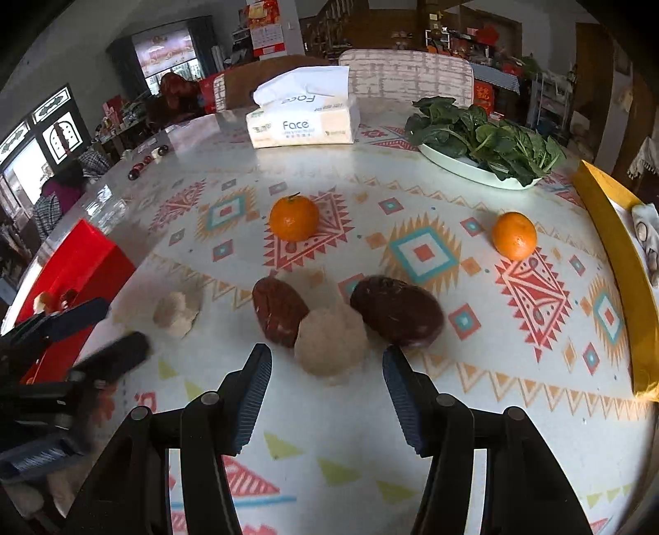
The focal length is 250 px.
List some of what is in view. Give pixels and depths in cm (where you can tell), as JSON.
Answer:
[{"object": "pale lumpy ball", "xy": [332, 342], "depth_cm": 10.4}, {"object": "white tissue box", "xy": [303, 119], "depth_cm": 26.0}, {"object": "patterned tablecloth", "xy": [424, 251], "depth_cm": 16.6}, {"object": "wrinkled red date", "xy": [278, 311], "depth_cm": 12.6}, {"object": "yellow box", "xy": [618, 255]}, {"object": "larger dark brown fruit", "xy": [398, 311], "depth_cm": 11.5}]

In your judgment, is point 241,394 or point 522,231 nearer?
point 241,394

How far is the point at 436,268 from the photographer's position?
157mm

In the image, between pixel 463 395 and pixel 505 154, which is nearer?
pixel 463 395

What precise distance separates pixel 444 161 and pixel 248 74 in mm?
832

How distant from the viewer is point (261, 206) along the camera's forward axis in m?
0.223

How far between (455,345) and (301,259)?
115 millimetres

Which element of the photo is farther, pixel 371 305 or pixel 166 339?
pixel 166 339

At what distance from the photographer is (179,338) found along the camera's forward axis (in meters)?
0.150

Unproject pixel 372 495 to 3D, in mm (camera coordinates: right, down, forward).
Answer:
(22, 99, 86)

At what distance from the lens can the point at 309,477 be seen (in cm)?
9.5

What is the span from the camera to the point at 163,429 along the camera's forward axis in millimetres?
60

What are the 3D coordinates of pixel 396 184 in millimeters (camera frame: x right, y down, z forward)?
(66, -94, 218)

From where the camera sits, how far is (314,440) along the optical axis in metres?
0.107

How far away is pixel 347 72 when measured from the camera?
227mm

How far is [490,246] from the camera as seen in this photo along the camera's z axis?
0.161 meters

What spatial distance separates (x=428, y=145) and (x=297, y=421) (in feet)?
0.899

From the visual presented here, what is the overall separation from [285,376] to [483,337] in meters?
0.115
